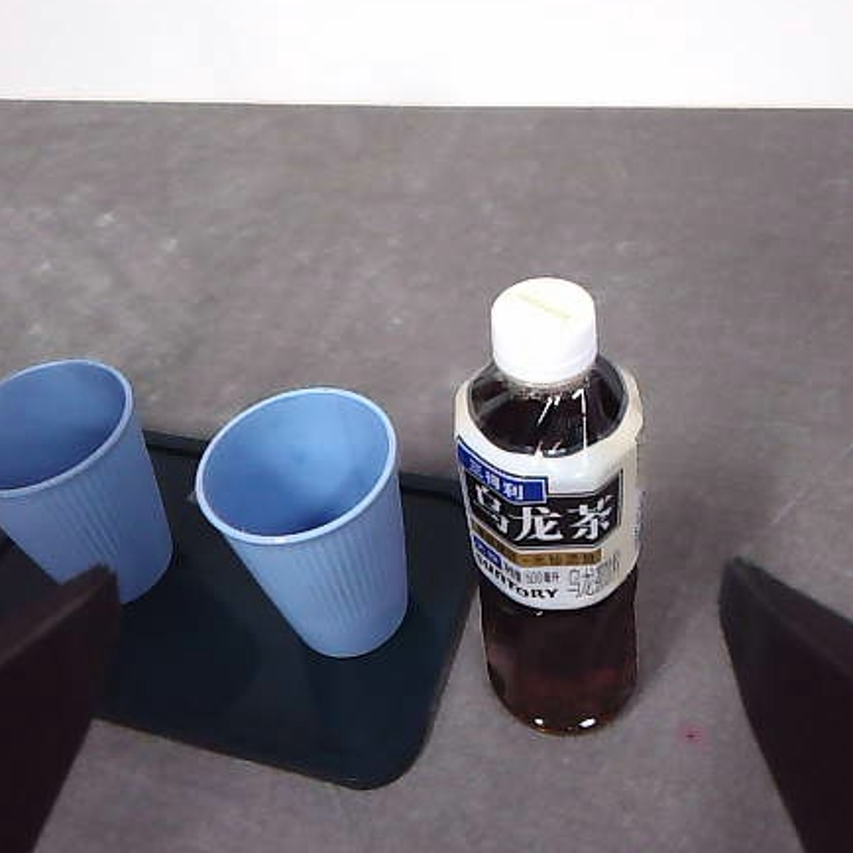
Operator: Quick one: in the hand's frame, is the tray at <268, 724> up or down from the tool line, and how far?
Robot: Down: 21.2 cm
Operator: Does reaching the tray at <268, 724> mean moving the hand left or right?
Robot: Left
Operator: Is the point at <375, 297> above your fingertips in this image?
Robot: Yep
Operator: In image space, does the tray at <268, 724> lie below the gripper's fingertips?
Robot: Yep
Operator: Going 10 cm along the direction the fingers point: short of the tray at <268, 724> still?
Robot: Yep
